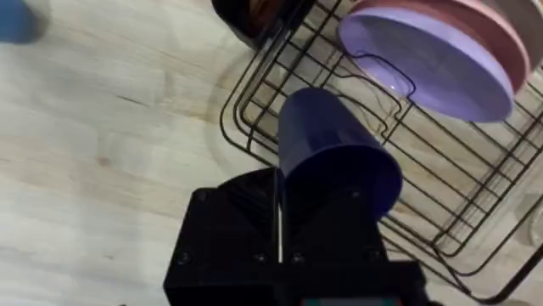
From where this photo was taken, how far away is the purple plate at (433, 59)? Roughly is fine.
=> 306 mm
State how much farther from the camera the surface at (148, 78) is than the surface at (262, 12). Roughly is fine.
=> 85 mm
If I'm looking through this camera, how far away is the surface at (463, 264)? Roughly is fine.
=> 464 mm
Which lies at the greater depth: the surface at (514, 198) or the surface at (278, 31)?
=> The surface at (514, 198)
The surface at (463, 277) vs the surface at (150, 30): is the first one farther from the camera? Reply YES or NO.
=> YES
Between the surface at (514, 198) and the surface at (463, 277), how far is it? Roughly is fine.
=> 139 mm
